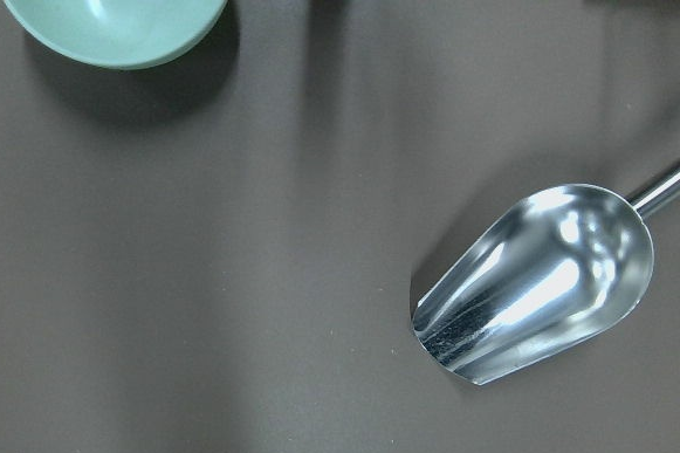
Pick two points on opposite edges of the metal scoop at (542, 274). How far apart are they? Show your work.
Physical span ≈ 14.8 cm
Edges: (417, 334), (645, 226)
Apparent span = √((645 - 417)² + (334 - 226)²) = 252 px
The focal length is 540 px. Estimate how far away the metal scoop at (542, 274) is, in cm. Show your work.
Distance = focal length · physical span / apparent span = 540 · 14.8 / 252 = 31.7 cm
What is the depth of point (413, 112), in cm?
35.7
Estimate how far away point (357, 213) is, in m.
0.362
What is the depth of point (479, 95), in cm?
35.7
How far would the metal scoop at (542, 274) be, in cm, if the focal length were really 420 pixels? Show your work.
Distance = focal length · physical span / apparent span = 420 · 14.8 / 252 = 24.7 cm
